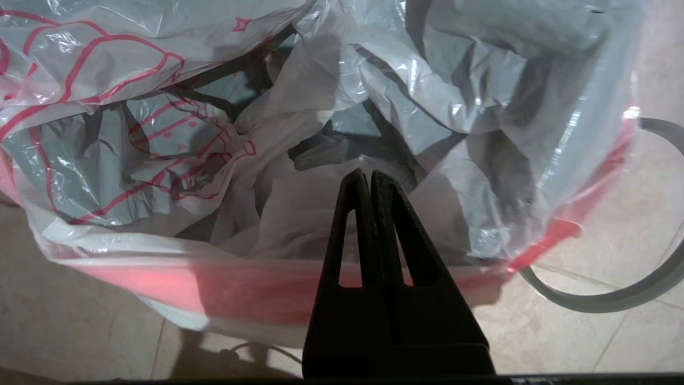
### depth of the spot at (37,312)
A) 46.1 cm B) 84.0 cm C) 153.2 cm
A

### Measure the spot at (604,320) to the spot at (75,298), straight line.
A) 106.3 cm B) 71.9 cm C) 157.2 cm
B

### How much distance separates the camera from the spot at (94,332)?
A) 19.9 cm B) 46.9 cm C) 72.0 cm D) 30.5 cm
B

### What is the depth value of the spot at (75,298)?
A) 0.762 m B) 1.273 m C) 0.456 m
C

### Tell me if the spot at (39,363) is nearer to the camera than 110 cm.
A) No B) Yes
B

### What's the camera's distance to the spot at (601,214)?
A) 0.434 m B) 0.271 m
A

